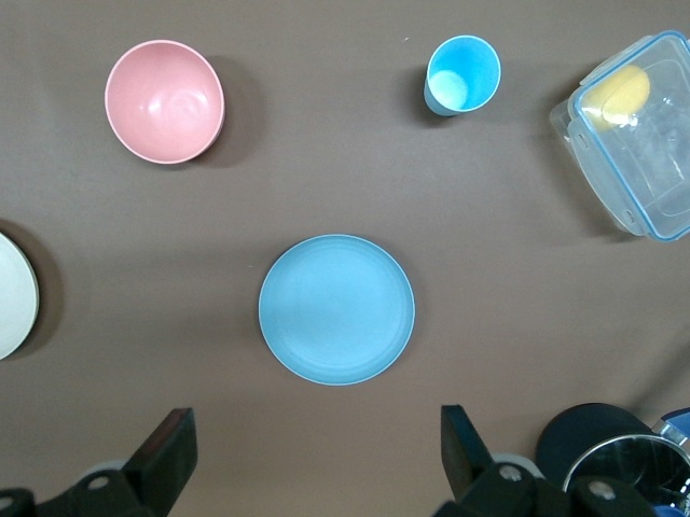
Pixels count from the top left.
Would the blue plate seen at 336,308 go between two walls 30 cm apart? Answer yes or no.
Yes
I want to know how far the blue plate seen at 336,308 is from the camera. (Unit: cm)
55.1 cm.
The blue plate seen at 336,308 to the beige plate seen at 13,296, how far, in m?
Looks like 0.419 m.
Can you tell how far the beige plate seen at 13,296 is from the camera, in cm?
Somewhere near 53.4 cm.
